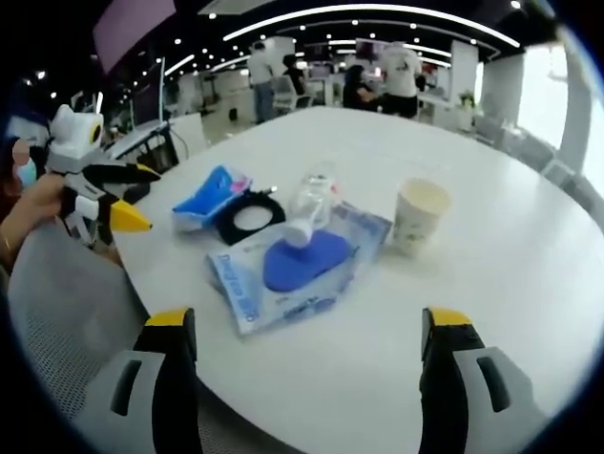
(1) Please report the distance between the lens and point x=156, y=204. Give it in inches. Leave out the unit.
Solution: 15.1
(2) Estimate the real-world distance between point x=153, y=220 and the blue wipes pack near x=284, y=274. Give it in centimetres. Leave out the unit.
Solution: 31.7
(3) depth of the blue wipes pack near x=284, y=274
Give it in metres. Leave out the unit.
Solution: 0.220
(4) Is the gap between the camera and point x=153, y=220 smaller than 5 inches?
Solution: No
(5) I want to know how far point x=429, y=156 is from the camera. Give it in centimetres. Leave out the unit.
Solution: 47.1
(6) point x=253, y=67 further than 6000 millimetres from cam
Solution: No
